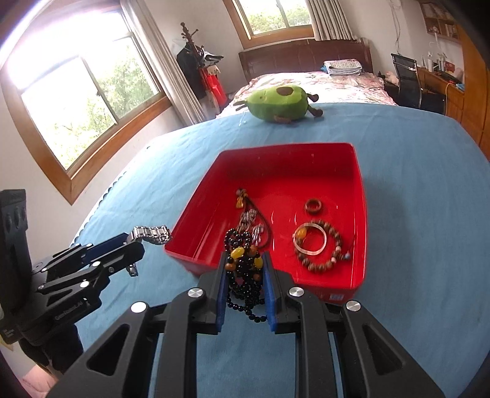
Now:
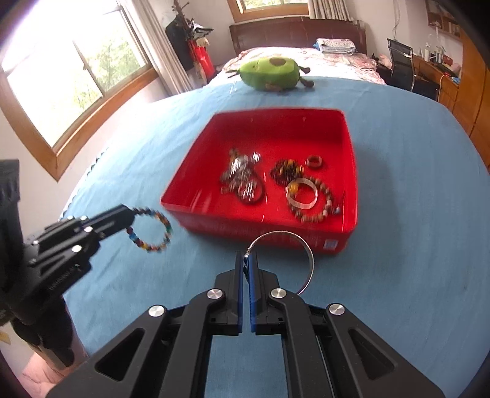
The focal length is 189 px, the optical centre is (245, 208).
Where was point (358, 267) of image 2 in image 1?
hidden
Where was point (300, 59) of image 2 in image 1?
[309, 84]
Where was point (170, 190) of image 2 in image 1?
[174, 235]
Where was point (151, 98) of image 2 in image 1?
[165, 127]
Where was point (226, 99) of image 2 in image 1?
[235, 133]
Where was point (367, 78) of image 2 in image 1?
[376, 98]
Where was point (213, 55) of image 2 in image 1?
[225, 83]
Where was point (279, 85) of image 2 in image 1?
[287, 117]
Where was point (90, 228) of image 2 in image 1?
moved
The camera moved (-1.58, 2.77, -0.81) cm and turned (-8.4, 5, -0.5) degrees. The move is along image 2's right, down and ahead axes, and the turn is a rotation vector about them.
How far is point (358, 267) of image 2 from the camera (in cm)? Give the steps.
In image 1: hidden, so can't triangulate
Depth by eye: about 19.7 cm
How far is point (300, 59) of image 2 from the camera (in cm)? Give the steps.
In image 1: (309, 84)
Lens distortion: too large to triangulate
Depth by eye: about 148.9 cm
